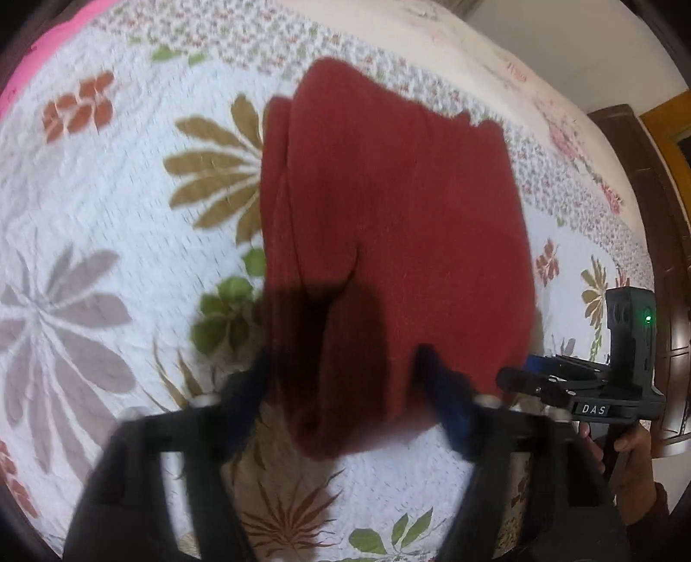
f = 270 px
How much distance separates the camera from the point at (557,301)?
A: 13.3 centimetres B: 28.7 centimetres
B
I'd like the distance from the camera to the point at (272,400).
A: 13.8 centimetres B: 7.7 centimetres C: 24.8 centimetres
A
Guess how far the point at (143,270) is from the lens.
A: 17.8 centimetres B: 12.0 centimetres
B
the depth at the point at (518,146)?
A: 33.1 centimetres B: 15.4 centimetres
A
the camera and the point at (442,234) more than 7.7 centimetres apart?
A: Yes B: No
A
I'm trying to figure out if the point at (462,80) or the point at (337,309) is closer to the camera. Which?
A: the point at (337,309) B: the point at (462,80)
A
